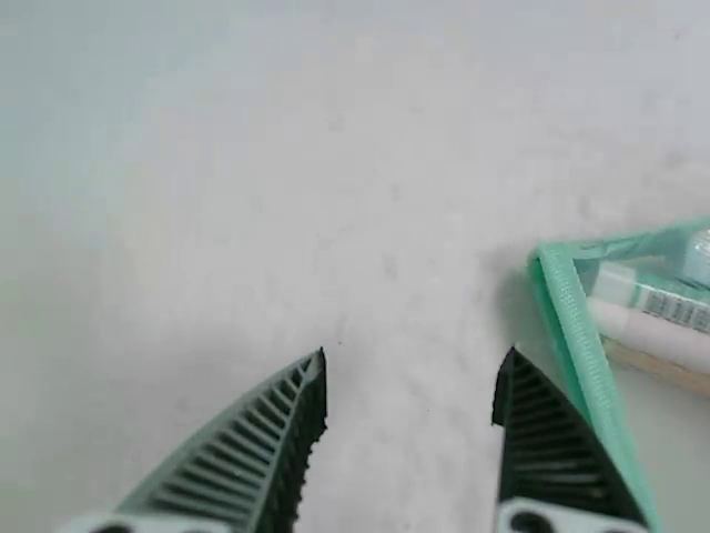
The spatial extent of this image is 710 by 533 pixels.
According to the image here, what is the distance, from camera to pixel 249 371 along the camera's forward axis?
0.194m

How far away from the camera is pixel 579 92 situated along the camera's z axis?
0.239 meters

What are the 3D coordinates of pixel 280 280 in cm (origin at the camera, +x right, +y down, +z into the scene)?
(-3.2, 0.5, 20.8)

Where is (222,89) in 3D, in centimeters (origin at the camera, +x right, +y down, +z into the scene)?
(-6.7, -9.0, 25.2)

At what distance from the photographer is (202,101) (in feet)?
0.820

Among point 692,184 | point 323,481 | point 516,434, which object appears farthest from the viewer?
point 692,184

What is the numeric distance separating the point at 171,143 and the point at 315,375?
169 millimetres

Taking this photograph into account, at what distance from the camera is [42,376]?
7.78 inches

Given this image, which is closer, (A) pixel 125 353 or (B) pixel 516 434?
(B) pixel 516 434

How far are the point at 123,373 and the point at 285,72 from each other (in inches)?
6.35

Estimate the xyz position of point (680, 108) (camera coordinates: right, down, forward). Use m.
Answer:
(0.151, -0.074, 0.233)

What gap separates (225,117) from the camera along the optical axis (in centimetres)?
24.5

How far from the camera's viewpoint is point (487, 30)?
0.848 ft

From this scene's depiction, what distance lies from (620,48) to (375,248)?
0.163m

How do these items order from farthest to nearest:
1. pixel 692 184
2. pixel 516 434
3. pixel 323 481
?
pixel 692 184 > pixel 323 481 > pixel 516 434

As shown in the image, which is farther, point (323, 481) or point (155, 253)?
point (155, 253)

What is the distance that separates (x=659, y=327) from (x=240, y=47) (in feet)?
0.762

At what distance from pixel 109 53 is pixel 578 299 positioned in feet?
0.853

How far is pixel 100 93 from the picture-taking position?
0.841 feet

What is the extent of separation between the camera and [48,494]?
179 millimetres

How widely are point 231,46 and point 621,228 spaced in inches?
8.25

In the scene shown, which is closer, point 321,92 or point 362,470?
point 362,470

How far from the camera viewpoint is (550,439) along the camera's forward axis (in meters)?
0.095
